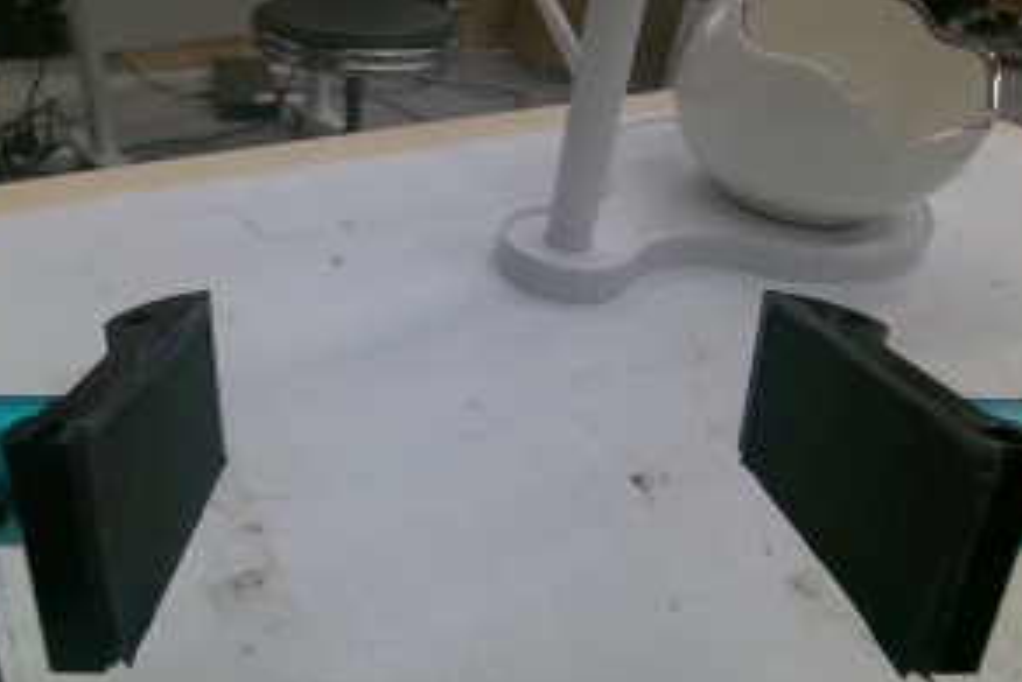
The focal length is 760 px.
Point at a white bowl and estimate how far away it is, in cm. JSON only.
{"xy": [834, 99], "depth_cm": 29.6}
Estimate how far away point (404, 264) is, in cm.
32.0
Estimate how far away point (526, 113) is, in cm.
49.6
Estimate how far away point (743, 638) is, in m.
0.185
